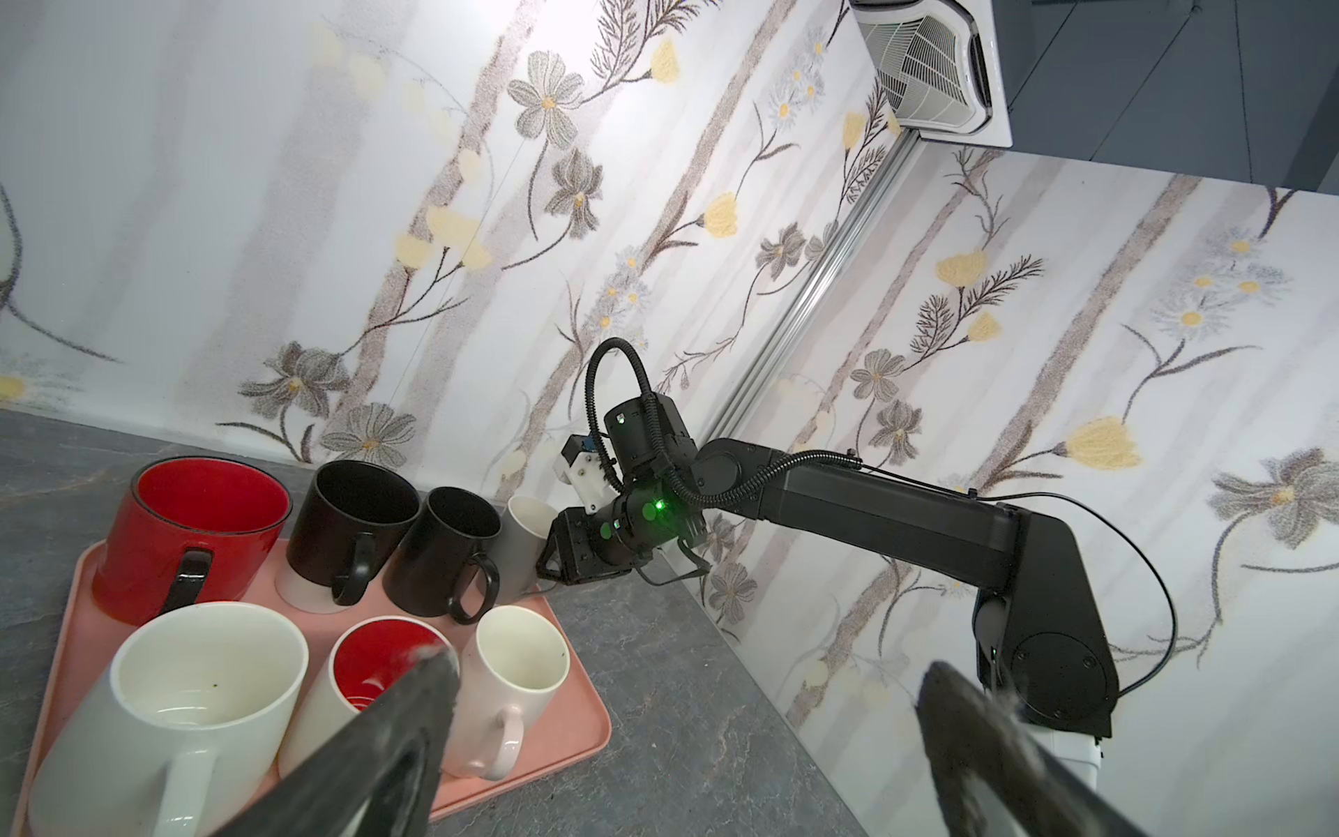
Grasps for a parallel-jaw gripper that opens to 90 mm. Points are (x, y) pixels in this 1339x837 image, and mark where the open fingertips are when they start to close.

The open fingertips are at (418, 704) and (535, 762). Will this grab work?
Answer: No

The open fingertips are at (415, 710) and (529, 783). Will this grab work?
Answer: No

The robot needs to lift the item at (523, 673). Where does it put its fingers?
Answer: [[453, 650], [544, 723]]

